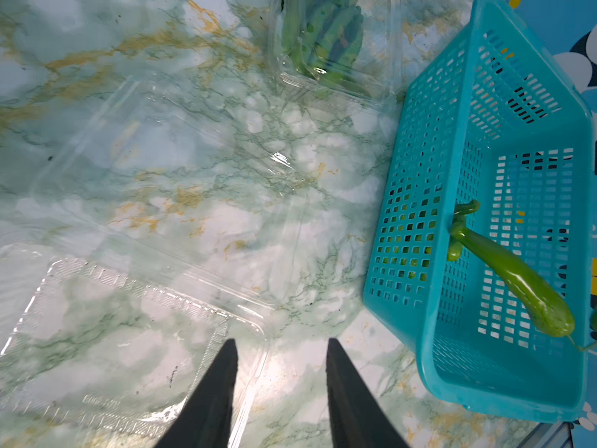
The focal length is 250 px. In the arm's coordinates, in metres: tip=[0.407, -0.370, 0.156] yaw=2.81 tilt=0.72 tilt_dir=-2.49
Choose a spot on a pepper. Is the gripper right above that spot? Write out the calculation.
Pepper: pixel (549, 313)
Spot straight below the gripper: (208, 290)
Offset right in the picture: about 0.183 m
Offset up in the picture: about -0.005 m
Picture right, in the arm's axes = (cos(yaw), sin(yaw)) = (cos(2.81), sin(2.81)) = (-0.946, 0.326)
Picture up, in the arm's axes = (-sin(yaw), cos(yaw)) = (-0.326, -0.946)
Move = offset right * picture right + offset up * picture up = 0.183 * (-0.946, 0.326) + (-0.005) * (-0.326, -0.946) = (-0.171, 0.064) m
New position = tip + move = (0.407, -0.370) + (-0.171, 0.064) = (0.236, -0.306) m
Distance to move = sqrt((-0.171)^2 + 0.064^2) = 0.183 m
Lined up (within 0.02 m)? 0.183 >= 0.02, so no
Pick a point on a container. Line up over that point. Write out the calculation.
Container: pixel (335, 41)
Spot straight below the gripper: (208, 290)
Offset right in the picture: about 0.112 m
Offset up in the picture: about 0.226 m
Picture right, in the arm's axes = (cos(yaw), sin(yaw)) = (cos(2.81), sin(2.81)) = (-0.946, 0.326)
Picture up, in the arm's axes = (-sin(yaw), cos(yaw)) = (-0.326, -0.946)
Move = offset right * picture right + offset up * picture up = 0.112 * (-0.946, 0.326) + 0.226 * (-0.326, -0.946) = (-0.180, -0.177) m
New position = tip + move = (0.407, -0.370) + (-0.180, -0.177) = (0.227, -0.547) m
Distance to move = sqrt((-0.180)^2 + (-0.177)^2) = 0.252 m
Lined up before the move (within 0.02 m)? 0.252 >= 0.02, so no
